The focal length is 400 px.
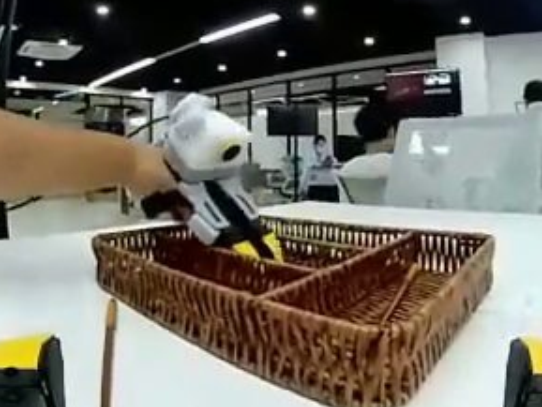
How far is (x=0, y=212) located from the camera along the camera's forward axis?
769 millimetres

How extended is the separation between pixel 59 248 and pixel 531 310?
0.618 meters

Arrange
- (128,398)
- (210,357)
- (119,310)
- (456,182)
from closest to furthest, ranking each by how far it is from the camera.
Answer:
(128,398)
(210,357)
(119,310)
(456,182)

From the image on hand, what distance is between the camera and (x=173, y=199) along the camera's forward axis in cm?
40.3

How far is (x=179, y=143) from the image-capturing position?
1.264ft

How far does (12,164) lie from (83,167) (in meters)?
0.079

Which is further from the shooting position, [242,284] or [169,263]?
[169,263]

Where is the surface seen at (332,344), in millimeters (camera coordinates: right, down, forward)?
(32, 74, 197)

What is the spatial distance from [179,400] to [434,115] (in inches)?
117.78

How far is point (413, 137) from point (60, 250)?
36.80 inches

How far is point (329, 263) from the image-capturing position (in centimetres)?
40.0

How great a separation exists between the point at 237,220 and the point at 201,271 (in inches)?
2.58

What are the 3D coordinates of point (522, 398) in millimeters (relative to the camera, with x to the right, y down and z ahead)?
(62, 51, 76)

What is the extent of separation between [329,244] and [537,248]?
0.348m

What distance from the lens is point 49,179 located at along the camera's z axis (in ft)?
1.182

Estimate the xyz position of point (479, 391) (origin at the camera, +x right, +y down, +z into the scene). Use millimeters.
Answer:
(121, 114, 193)

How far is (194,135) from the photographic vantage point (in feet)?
1.250

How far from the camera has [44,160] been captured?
13.79 inches

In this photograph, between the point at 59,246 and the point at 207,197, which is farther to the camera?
the point at 59,246

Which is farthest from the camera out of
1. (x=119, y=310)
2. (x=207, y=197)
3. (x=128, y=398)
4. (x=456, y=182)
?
(x=456, y=182)

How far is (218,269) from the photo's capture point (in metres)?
0.380

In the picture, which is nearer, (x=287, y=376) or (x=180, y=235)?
(x=287, y=376)

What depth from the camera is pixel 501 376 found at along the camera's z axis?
20.2cm
